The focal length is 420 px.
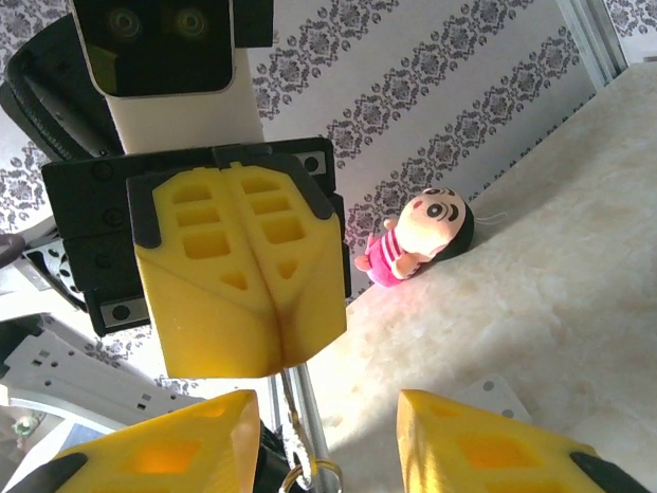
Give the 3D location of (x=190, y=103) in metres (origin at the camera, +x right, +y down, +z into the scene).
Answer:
(-0.046, -0.048, 0.139)

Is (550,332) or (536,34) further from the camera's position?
(536,34)

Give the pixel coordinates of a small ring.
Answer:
(307, 488)

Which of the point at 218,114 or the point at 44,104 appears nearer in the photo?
the point at 218,114

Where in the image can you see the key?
(293, 414)

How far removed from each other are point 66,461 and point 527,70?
811 millimetres

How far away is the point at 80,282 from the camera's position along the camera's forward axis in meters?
0.141

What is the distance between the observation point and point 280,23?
606 mm

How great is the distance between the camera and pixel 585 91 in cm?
73.3

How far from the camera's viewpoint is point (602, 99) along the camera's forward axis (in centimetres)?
64.6

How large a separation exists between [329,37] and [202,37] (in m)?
0.558

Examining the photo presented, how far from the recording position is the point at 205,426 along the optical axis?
72mm

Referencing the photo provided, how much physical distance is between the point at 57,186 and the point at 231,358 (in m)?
0.085

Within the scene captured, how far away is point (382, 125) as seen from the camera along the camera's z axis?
687 millimetres

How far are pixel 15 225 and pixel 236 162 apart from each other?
0.649 metres

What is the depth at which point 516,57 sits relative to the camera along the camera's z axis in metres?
0.691

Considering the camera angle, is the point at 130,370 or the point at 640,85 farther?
the point at 130,370

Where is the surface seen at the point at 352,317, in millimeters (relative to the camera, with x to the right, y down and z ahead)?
(39, 116, 677)

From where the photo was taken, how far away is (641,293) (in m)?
0.385
